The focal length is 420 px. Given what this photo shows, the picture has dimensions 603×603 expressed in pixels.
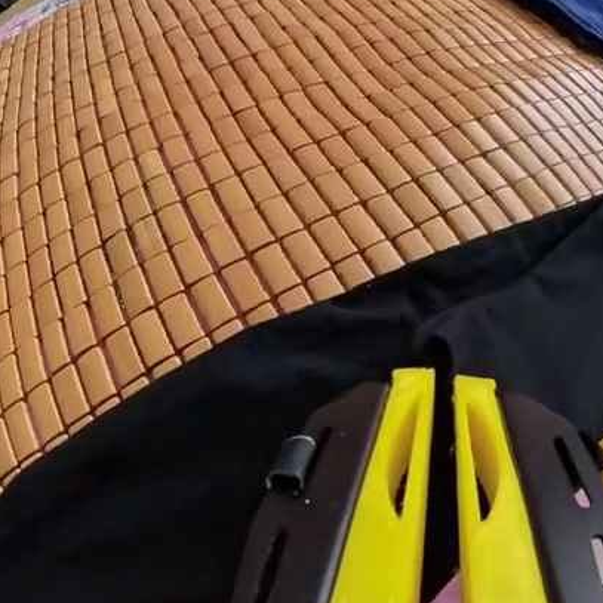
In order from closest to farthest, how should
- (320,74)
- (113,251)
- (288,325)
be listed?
(288,325), (113,251), (320,74)

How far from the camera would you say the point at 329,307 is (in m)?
0.298

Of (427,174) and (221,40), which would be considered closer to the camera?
(427,174)

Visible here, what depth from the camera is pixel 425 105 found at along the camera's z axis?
15.72 inches

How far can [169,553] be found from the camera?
0.236m

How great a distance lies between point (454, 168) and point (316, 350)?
0.697ft

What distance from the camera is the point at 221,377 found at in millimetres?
277

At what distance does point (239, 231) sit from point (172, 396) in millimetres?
139

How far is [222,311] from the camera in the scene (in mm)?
314

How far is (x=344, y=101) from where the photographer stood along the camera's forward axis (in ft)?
1.361

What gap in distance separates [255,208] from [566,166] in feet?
0.985

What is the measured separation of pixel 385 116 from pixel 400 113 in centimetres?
1.5

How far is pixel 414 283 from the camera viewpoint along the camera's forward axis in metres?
0.302

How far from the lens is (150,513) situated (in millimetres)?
248

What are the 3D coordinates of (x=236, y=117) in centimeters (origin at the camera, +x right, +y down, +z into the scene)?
(-7.5, -18.3, 41.7)

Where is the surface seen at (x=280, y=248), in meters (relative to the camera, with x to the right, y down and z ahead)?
(-0.017, -0.041, 0.336)

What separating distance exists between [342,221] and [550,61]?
1.272ft

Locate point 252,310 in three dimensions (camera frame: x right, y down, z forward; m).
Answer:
(-0.036, 0.006, 0.314)

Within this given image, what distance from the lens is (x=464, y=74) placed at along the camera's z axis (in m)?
0.422

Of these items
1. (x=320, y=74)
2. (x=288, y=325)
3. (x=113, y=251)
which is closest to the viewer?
(x=288, y=325)

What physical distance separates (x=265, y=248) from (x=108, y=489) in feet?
0.677

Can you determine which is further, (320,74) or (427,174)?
(320,74)

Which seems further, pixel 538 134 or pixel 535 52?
pixel 535 52
